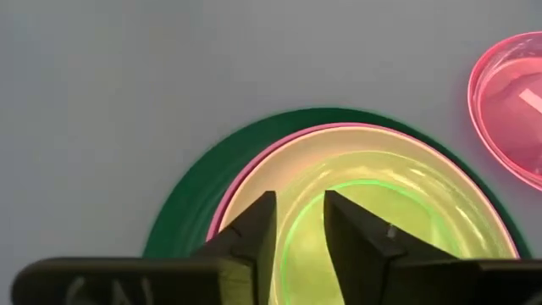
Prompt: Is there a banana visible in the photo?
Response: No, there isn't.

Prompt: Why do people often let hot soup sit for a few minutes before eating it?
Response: They let it cool so that it doesn't burn their mouth.

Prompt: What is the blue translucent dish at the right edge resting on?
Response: That dish is pink, and it's on a grey surface.

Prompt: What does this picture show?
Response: A dark gripper is over a stack of colorful round dishes on a grey surface, with a pink translucent dish partly visible at the right.

Prompt: how far away is the small green plate at (396, 210) from the camera in this shot
Report lengths in cm. Write numbers in words.
Response: eighteen centimetres

